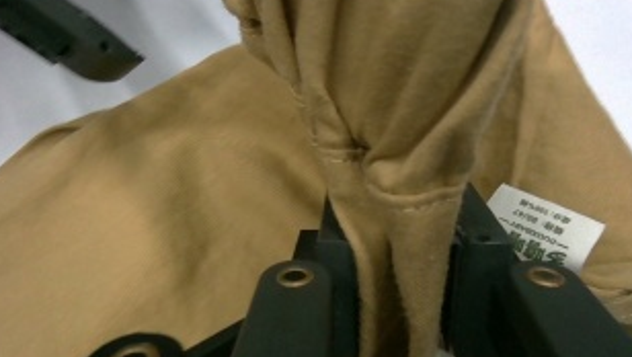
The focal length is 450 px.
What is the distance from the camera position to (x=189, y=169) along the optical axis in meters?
0.15

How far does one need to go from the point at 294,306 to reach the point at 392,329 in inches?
1.22

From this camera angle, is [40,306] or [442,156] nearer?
[442,156]

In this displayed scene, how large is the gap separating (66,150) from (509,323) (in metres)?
0.16

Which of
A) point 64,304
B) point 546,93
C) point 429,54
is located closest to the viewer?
point 429,54

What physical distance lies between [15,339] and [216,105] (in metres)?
0.09

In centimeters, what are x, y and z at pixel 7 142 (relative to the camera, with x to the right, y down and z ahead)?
(-12.1, -1.4, 18.7)

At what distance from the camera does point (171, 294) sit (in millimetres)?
126

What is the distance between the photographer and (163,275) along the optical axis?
12.6 cm

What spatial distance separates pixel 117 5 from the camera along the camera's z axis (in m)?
0.22

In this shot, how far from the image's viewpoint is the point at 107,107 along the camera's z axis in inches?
7.55

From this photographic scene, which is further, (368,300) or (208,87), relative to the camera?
(208,87)

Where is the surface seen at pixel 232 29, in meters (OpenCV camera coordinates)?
(-0.037, -0.068, 0.209)

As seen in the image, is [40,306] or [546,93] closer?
[40,306]

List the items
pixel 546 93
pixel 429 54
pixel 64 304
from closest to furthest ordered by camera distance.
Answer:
pixel 429 54
pixel 64 304
pixel 546 93

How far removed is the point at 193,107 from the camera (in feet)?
0.55

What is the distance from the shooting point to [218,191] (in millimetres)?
141

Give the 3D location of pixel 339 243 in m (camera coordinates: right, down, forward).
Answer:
(0.004, 0.011, 0.075)

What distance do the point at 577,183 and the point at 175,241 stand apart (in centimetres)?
13.4

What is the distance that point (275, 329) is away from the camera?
0.189 ft

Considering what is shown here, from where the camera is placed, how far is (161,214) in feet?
0.45

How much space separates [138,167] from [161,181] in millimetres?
12
